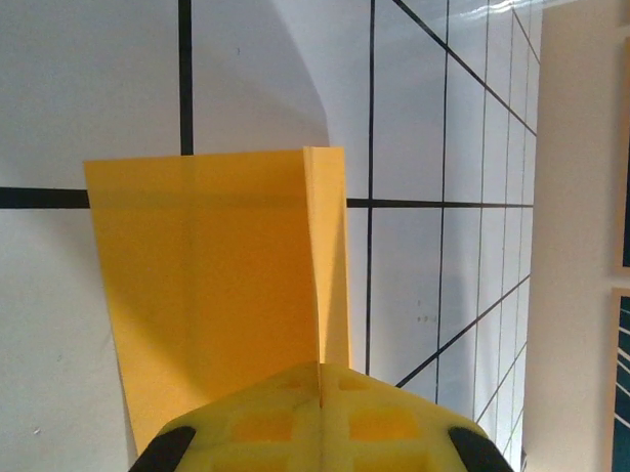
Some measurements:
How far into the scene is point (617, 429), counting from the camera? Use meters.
0.584 m.
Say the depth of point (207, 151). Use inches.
4.3 in.
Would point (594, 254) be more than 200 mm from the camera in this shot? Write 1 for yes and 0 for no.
1
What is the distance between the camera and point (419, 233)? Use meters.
0.236 m.
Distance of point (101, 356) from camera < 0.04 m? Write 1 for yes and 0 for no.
0
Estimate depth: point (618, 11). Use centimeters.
56.1 cm.
